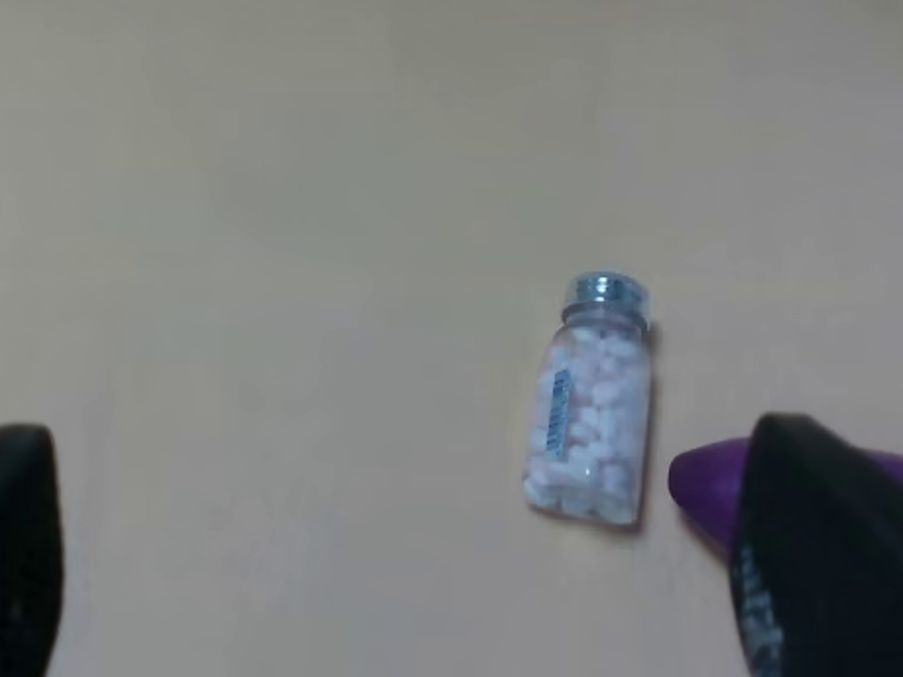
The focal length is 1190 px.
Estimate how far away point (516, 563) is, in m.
0.394
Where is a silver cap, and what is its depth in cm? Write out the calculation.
Location: (595, 292)
Opposite edges: (567, 294), (647, 302)
Size in pixels = √((647 - 567)² + (302 - 294)²) = 80 px
Real size ≈ 2.8 cm
Distance = focal length · real size / size in pixels = 1190 · 2.8 / 80 = 41.6 cm
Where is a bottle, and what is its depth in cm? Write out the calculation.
Location: (587, 441)
Opposite edges: (578, 516), (608, 274)
Size in pixels = √((608 - 578)² + (516 - 274)²) = 244 px
Real size ≈ 8.4 cm
Distance = focal length · real size / size in pixels = 1190 · 8.4 / 244 = 41.0 cm
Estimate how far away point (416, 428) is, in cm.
41.9
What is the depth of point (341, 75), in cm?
49.9
